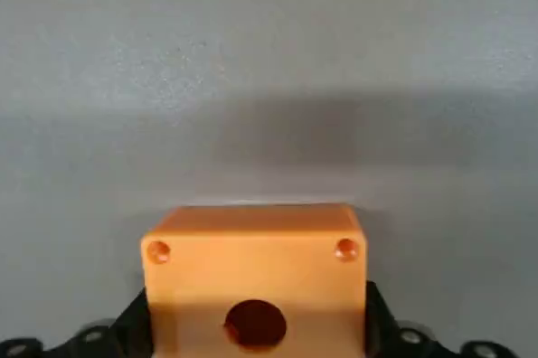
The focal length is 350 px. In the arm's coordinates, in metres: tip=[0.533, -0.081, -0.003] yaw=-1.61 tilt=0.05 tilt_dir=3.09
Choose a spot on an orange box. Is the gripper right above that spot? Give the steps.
Orange box: pixel (255, 287)
Spot straight below the gripper: (265, 288)
Gap right in the image ~ -0.001 m
Gap up in the image ~ 0.020 m
Image right, in the arm's axes = (cos(yaw), sin(yaw)) = (cos(-1.61), sin(-1.61)) = (-0.039, -0.999)
Image up, in the arm's axes = (-sin(yaw), cos(yaw)) = (0.999, -0.039)
Move = gap right * image right + gap up * image up = -0.001 * (-0.039, -0.999) + 0.020 * (0.999, -0.039) = (0.020, 0.000) m
Target = tip + move = (0.533, -0.081) + (0.020, 0.000) = (0.553, -0.081) m
Distance to move = sqrt(0.020**2 + 0.000**2) = 0.02000 m
Lined up (within 0.02 m)? 0.02000 >= 0.02, so no
